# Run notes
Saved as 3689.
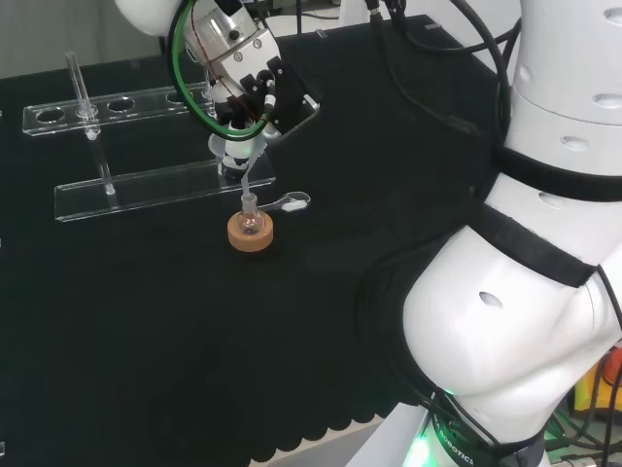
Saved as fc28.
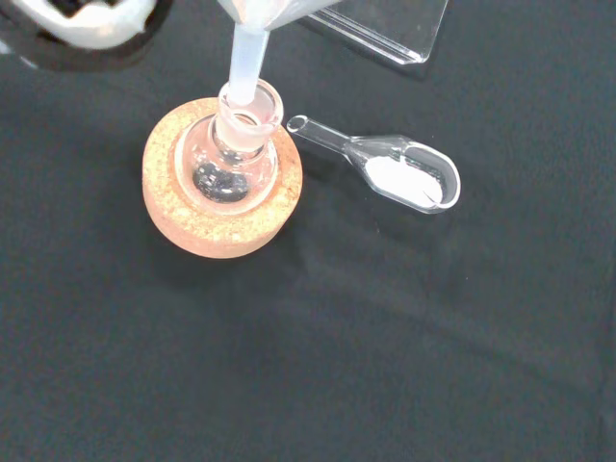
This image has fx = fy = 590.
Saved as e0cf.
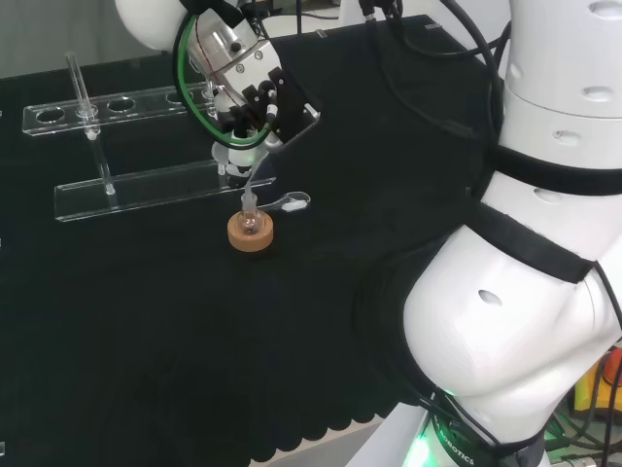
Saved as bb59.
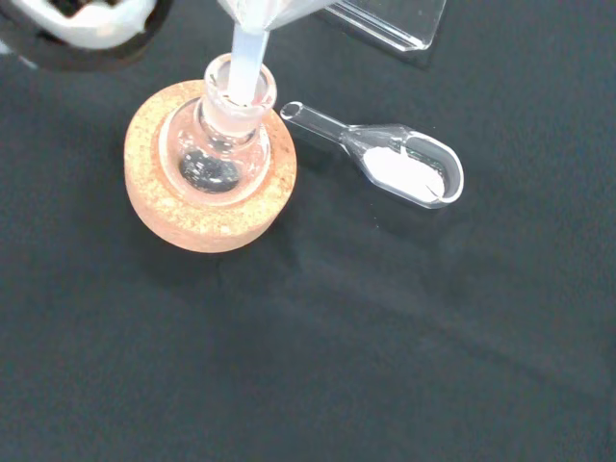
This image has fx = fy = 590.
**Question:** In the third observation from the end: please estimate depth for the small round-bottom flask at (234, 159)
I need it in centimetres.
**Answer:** 26.1 cm

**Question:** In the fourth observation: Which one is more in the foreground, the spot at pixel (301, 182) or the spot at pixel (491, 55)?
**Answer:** the spot at pixel (301, 182)

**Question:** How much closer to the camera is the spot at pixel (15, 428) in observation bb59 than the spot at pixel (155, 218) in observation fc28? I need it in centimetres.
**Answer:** 5.4 cm

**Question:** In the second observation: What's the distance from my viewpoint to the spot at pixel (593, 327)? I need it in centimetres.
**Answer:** 36.0 cm

